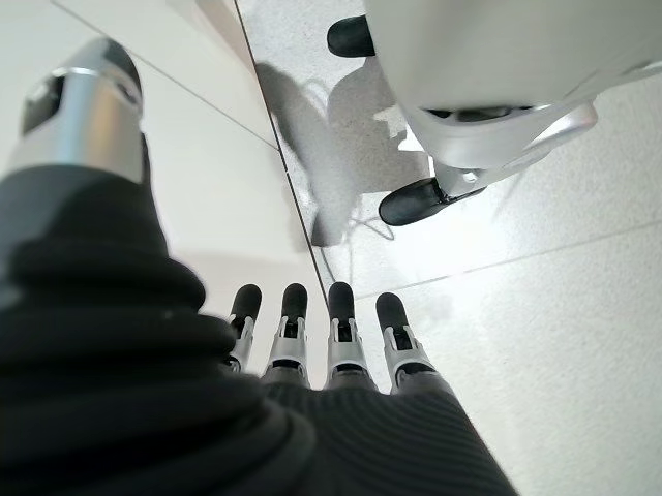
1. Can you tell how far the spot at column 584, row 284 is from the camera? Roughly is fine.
0.53 meters
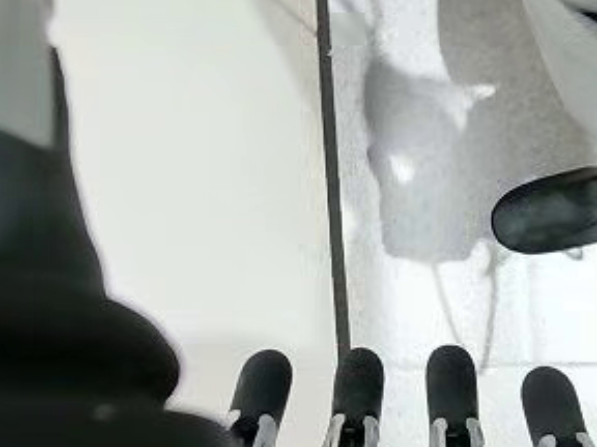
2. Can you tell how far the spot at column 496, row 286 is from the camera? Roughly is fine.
0.56 meters
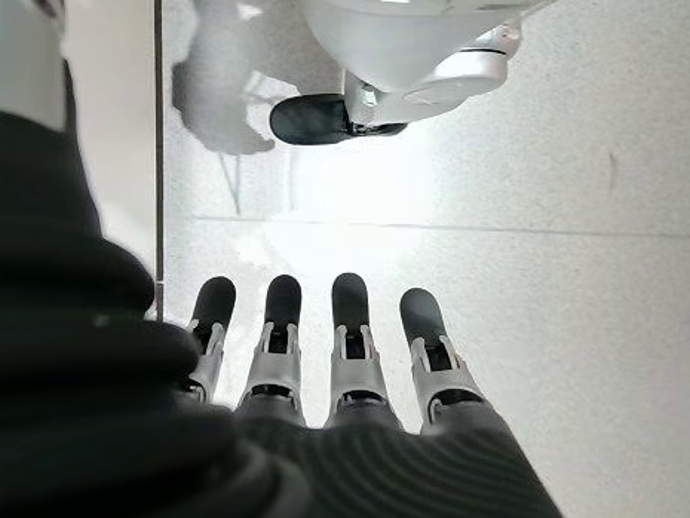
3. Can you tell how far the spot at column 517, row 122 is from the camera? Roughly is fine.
0.65 meters
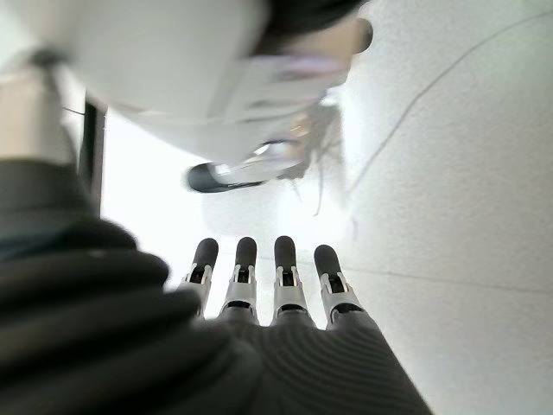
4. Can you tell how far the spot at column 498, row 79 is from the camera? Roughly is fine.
0.58 meters
